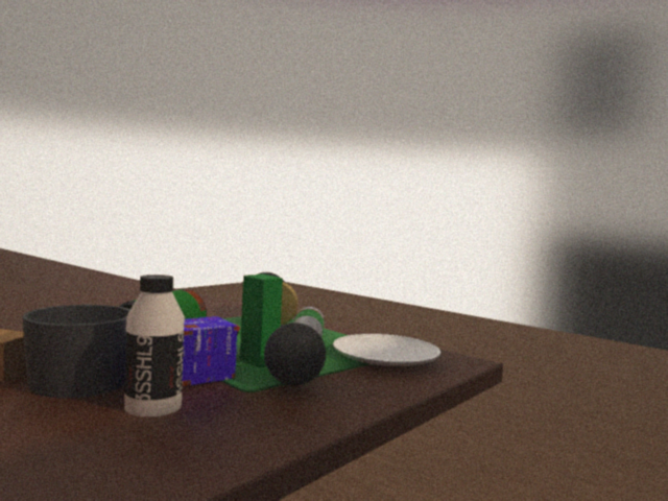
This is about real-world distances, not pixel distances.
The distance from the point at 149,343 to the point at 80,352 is 8.6 centimeters.
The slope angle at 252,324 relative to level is 90°.
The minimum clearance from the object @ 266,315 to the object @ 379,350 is 8.0 centimeters.
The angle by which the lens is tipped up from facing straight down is 85°.
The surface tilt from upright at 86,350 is 4°.
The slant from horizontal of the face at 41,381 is 85°.
